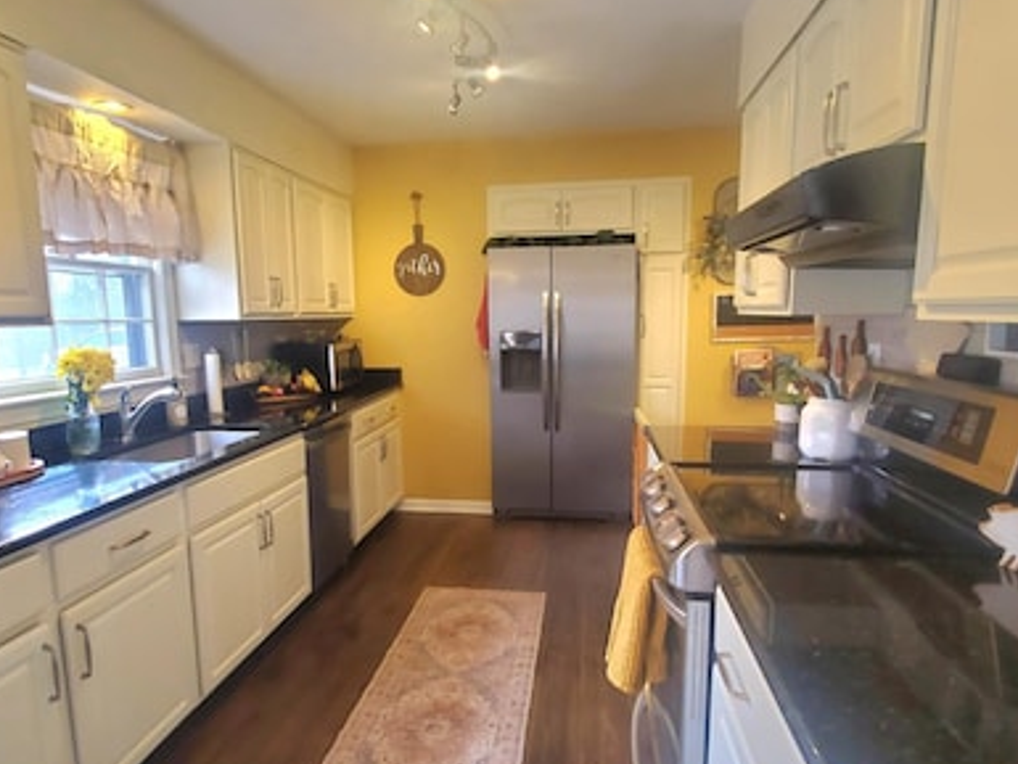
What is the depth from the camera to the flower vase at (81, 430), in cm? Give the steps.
Edges: (88, 405), (88, 456)
True size across the line of sight ≈ 17.4 cm
Size in the image = 456 − 405 = 51 px
Focal length ≈ 670 px
Depth = focal length × true size / size in the image = 670 × 17.4 / 51 = 228.6 cm
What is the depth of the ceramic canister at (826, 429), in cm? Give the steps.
Edges: (826, 398), (826, 462)
True size across the line of sight ≈ 19.4 cm
Size in the image = 462 − 398 = 64 px
Depth = focal length × true size / size in the image = 670 × 19.4 / 64 = 203.1 cm
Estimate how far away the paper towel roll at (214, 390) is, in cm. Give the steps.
Edges: (211, 348), (217, 422)
True size across the line of sight ≈ 34.4 cm
Size in the image = √((217 − 211)² + (422 − 348)²) = 74 px
Depth = focal length × true size / size in the image = 670 × 34.4 / 74 = 311.5 cm
